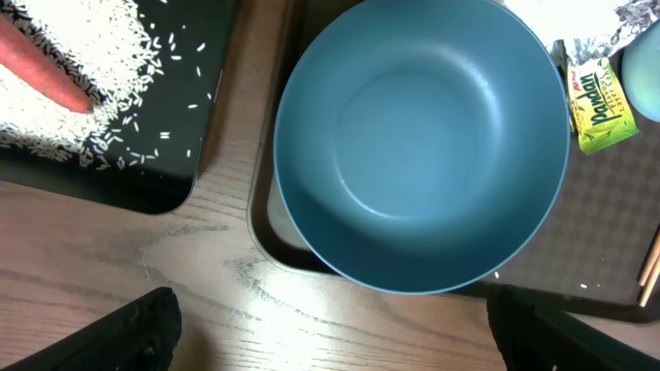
Does the carrot lie within pixel columns 0 to width / 2?
yes
Compared with panning right, does panning the camera left carry less or more chance of the carrot blocking the middle of the view?
more
Is a right pan the correct fix for the shallow black rectangular tray seen at [569, 258] being off-centre?
yes
